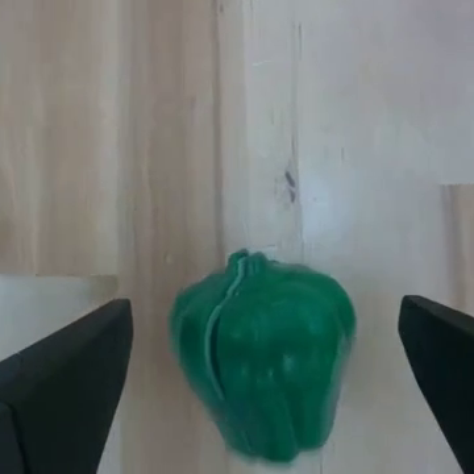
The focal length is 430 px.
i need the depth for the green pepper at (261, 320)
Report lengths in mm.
105
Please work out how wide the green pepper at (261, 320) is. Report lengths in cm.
4.6
